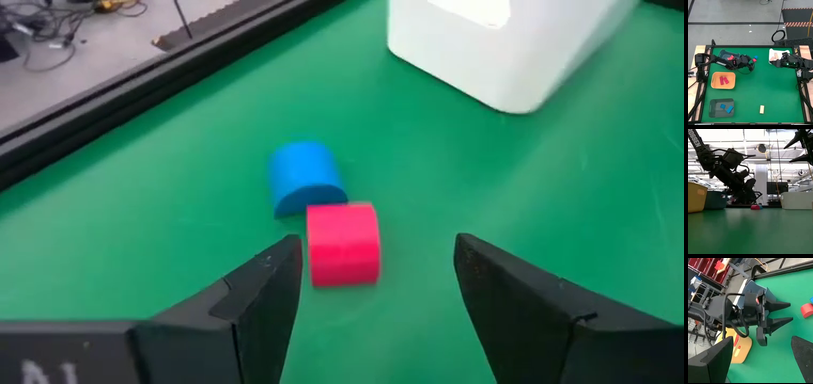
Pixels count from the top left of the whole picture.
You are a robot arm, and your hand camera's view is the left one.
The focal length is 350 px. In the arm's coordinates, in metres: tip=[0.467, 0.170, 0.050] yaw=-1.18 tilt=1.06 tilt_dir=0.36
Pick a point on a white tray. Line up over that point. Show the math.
White tray: pixel (502, 43)
Where the gripper would land: (364, 311)
Gap right in the picture ≈ 0.077 m
Gap up in the picture ≈ 0.133 m
Picture right, in the arm's axes = (cos(yaw), sin(yaw)) = (cos(-1.18), sin(-1.18)) = (0.381, -0.925)
Picture up, in the arm's axes = (-sin(yaw), cos(yaw)) = (0.925, 0.381)
Move = gap right · picture right + gap up · picture up = 0.077 · (0.381, -0.925) + 0.133 · (0.925, 0.381) = (0.152, -0.021) m
New position = tip + move = (0.467, 0.170) + (0.152, -0.021) = (0.619, 0.149) m
Distance to move = √(0.152² + (-0.021)²) = 0.153 m
Lined up already (within 0.02 m)? 0.153 ≥ 0.02, so no
